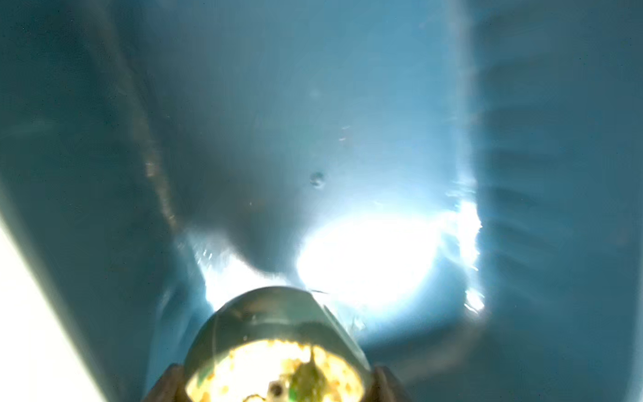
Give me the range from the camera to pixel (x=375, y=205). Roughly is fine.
0.15 m
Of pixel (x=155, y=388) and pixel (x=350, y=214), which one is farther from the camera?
pixel (x=350, y=214)
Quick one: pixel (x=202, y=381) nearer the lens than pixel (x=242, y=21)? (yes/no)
yes
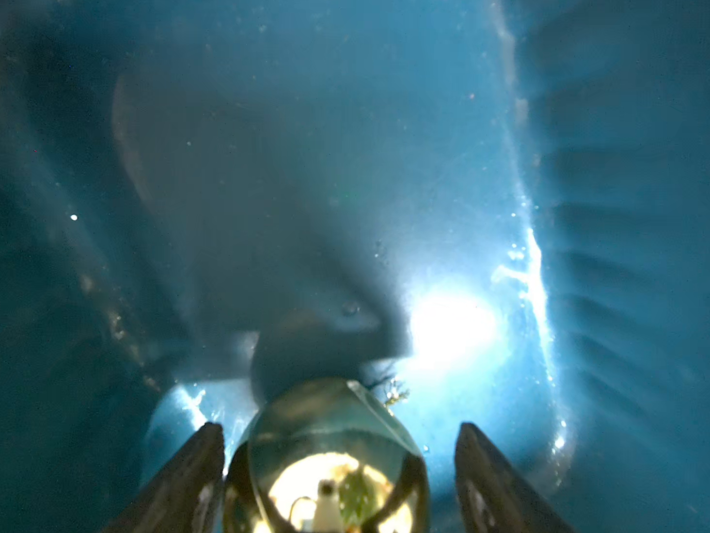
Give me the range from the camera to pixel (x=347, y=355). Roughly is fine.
0.12 m
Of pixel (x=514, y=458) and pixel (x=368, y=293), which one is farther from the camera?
pixel (x=514, y=458)
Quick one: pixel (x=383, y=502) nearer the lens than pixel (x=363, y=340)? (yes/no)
yes
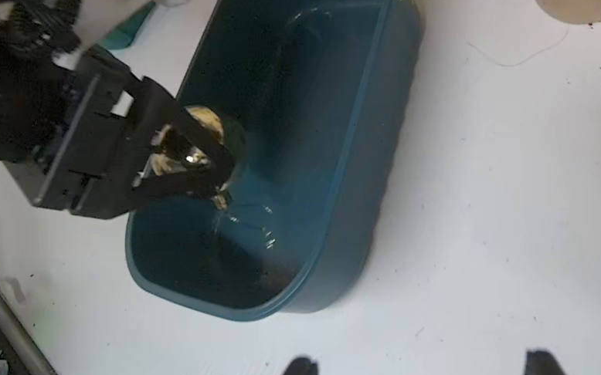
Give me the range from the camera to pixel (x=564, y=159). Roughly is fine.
0.28 m
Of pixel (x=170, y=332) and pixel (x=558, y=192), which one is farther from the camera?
pixel (x=170, y=332)
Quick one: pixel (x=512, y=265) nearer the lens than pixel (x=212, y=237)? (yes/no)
yes
